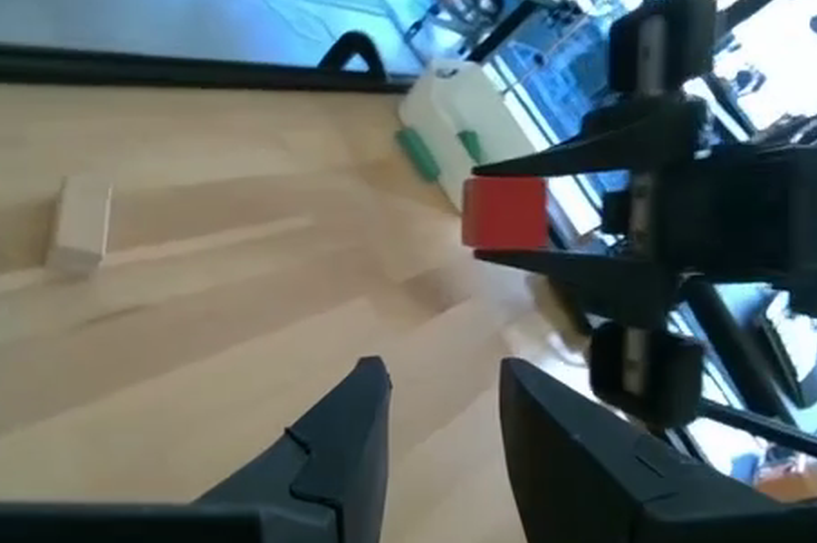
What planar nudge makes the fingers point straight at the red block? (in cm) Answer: It needs 4.1 cm to the right and 0.7 cm up.
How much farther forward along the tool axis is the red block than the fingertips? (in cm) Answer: 14.2 cm in the pointing direction.
